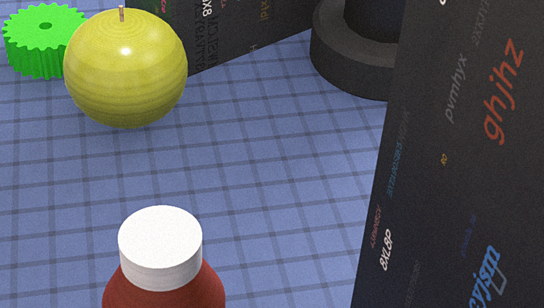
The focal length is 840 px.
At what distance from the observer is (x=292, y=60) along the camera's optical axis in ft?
1.931

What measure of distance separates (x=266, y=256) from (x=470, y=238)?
193mm

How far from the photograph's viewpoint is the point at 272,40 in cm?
59.9

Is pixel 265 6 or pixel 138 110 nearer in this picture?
pixel 138 110

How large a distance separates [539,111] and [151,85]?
0.297 m

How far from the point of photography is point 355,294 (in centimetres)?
38.4

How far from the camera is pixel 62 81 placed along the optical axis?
1.832 ft

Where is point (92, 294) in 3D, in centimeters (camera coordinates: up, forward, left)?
(-7.2, 43.1, 9.2)

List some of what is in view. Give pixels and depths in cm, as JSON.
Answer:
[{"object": "gear", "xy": [40, 38], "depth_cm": 55.2}]

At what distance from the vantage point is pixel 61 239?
458mm

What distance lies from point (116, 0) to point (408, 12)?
15.49 inches

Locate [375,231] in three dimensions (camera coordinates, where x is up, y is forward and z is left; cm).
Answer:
(-3.2, 34.7, -4.3)

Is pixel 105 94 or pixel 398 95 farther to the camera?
pixel 105 94

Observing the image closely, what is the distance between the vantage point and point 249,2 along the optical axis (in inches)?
22.15

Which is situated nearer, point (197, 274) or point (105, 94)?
point (197, 274)

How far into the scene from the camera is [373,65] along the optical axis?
0.537 metres

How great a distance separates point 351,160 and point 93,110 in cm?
15.8

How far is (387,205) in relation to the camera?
33.1 cm
